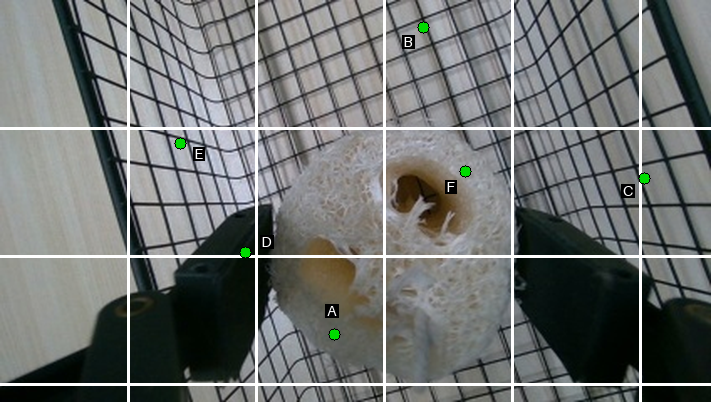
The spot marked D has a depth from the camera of 8 cm.
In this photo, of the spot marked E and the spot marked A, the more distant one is the spot marked E.
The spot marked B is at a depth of 17 cm.
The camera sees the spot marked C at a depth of 15 cm.
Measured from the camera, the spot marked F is 8 cm away.
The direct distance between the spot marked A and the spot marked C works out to 15 cm.
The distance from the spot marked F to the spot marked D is 5 cm.
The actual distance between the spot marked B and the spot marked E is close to 13 cm.
